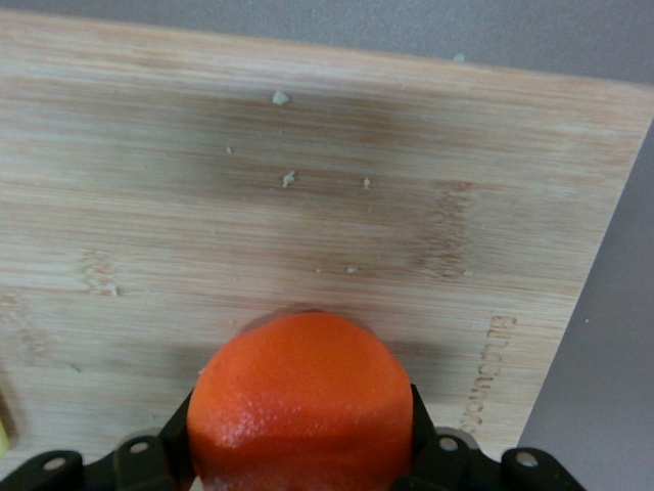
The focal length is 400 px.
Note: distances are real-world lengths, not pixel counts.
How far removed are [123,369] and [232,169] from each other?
0.324ft

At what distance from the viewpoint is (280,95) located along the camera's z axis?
118 mm

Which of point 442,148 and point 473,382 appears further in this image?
point 473,382

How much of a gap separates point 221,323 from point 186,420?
3.8 cm

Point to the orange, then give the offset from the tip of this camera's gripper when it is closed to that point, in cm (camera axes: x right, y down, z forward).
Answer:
(305, 404), offset (0.3, -2.0, -5.6)

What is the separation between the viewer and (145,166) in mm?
127

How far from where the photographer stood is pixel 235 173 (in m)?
0.128

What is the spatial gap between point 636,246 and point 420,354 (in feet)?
0.300

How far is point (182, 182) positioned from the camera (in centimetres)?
12.9

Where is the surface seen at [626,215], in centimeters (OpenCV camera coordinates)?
(10.9, -1.3, 14.4)

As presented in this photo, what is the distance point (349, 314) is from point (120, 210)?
8.9 centimetres

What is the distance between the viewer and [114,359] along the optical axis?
16.0 cm

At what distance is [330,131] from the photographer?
0.122m

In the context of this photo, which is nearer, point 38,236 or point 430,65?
point 430,65

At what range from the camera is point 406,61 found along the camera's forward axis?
115mm

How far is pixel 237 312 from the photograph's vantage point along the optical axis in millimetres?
150

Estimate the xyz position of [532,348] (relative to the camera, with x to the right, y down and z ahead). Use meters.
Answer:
(0.080, 0.039, 0.156)
